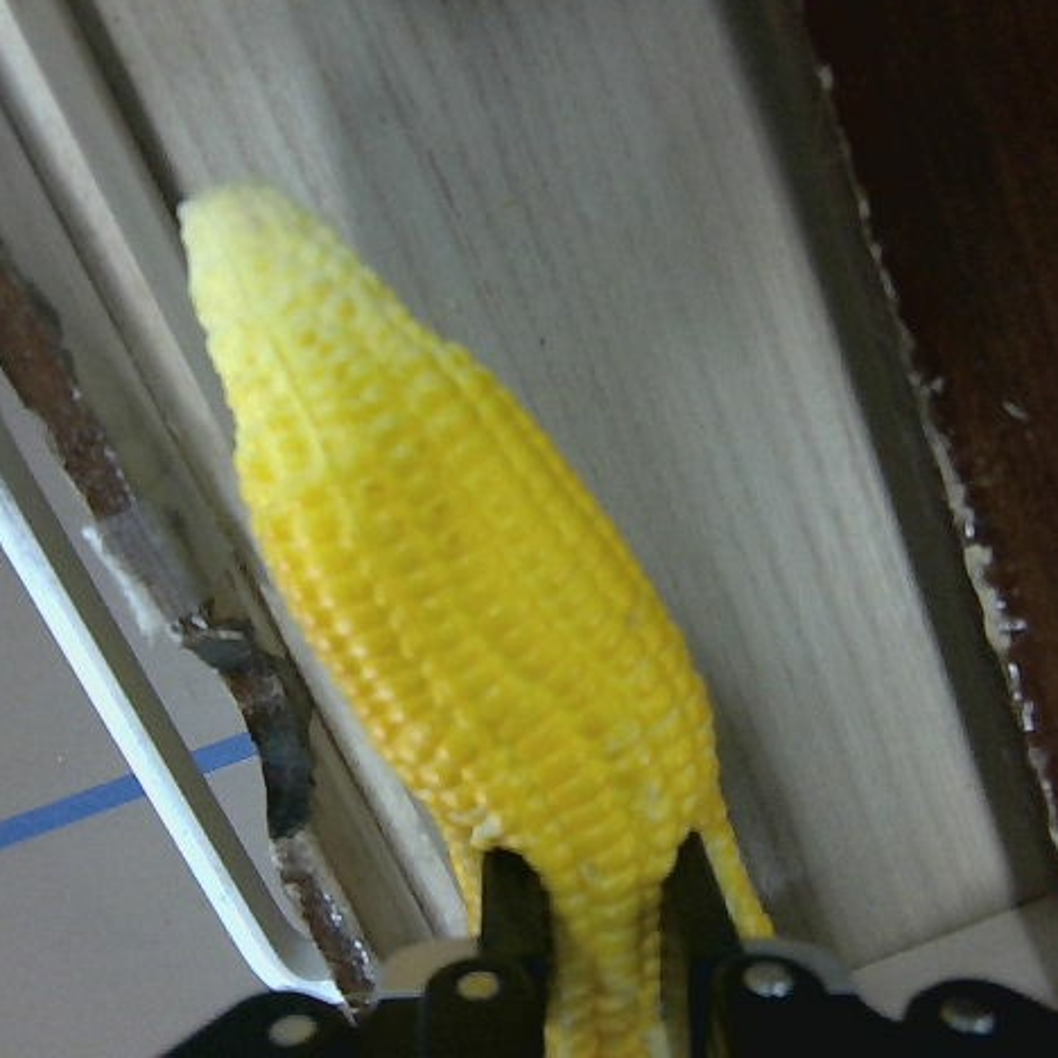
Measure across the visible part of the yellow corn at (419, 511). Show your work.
Actual size ≈ 12.2 cm
Edges: (227, 187), (658, 915)
Apparent size = √((658 - 227)² + (915 - 187)²) = 846 px
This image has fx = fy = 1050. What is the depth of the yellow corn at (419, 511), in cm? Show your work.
Distance = focal length · actual size / apparent size = 1050 · 12.2 / 846 = 15.1 cm
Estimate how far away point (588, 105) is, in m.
0.227
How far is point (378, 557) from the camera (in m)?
0.140
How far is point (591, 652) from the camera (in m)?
0.143
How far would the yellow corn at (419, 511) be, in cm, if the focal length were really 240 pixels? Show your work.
Distance = focal length · actual size / apparent size = 240 · 12.2 / 846 = 3.5 cm
